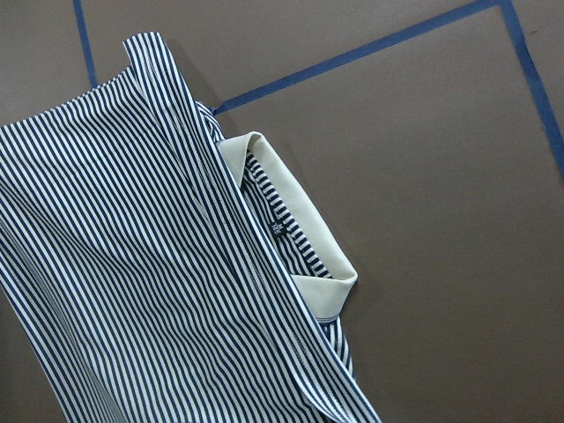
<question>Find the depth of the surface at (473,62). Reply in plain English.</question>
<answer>Depth: 333 mm.</answer>
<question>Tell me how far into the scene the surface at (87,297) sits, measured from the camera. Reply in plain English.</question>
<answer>Maybe 392 mm.</answer>
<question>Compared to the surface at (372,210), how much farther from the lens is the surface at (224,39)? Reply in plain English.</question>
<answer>Roughly 53 mm farther from the camera.</answer>
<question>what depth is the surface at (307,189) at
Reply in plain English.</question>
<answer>Somewhere near 365 mm.</answer>
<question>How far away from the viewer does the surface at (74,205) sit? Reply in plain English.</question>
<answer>The depth is 394 mm.</answer>
